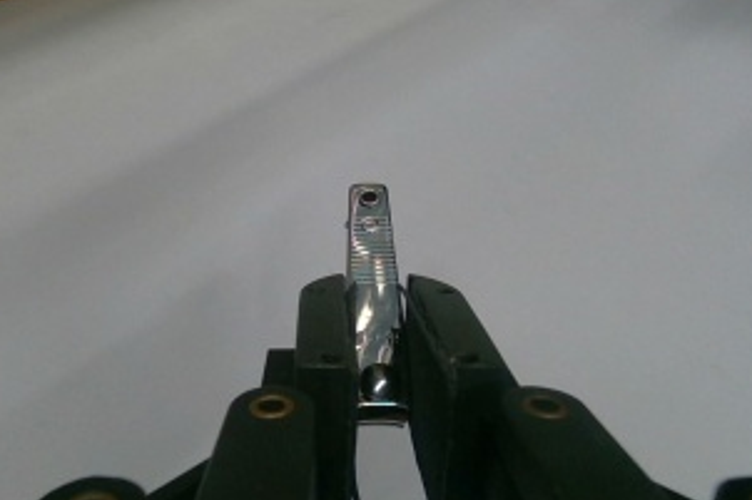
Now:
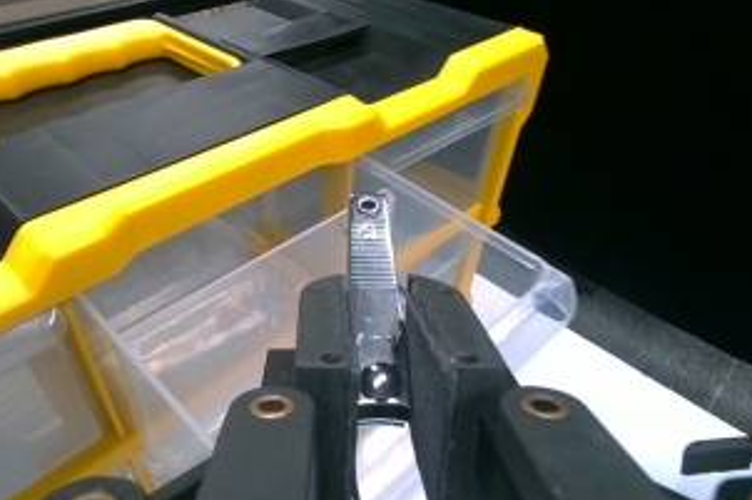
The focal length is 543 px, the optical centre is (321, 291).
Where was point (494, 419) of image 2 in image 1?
on the gripper
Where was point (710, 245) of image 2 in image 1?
out of view
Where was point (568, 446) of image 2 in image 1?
on the gripper
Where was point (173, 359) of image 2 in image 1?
out of view
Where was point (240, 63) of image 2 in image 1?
out of view
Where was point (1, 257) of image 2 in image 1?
out of view
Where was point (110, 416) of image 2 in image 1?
out of view
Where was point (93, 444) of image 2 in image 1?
out of view
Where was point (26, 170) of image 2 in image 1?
out of view
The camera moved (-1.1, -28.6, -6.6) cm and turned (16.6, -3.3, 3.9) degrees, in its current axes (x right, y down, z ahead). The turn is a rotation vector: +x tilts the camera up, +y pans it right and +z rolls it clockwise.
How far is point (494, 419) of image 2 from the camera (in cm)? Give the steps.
Match in image 1: it moves with the camera, so can't triangulate
Estimated depth ≈ 7.3 cm
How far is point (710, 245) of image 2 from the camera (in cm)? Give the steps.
Match in image 1: out of view, so can't triangulate
Estimated depth ≈ 114.9 cm
